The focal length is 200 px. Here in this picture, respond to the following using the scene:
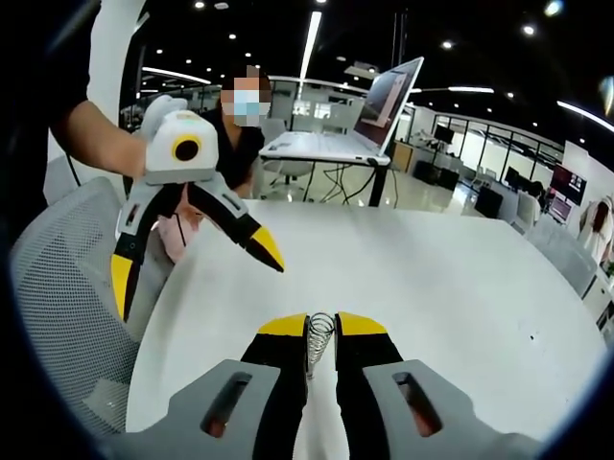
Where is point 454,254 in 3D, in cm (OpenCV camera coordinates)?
(32.2, 6.7, 39.1)

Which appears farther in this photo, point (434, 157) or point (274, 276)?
point (434, 157)

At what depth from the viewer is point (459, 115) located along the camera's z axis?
13.741 ft

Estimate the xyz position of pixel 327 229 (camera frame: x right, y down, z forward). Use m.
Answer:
(0.024, 0.008, 0.416)

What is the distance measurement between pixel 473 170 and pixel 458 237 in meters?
5.479

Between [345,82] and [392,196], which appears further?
[345,82]

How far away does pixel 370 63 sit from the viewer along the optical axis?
12.373 ft

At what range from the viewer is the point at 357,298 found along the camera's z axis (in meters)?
0.264

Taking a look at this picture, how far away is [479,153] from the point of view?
3915 mm

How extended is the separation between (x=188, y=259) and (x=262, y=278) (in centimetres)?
13.0

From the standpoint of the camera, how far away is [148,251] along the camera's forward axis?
0.213 metres

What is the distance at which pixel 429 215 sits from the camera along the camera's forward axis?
0.575 metres

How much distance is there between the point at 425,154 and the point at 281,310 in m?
5.172

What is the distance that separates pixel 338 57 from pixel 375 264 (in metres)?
5.474

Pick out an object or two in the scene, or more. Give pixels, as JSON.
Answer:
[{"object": "small spring", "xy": [318, 335]}]

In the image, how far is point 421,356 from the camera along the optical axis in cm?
18.3

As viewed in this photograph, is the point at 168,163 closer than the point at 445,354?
Yes

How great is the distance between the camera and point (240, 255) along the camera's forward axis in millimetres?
309
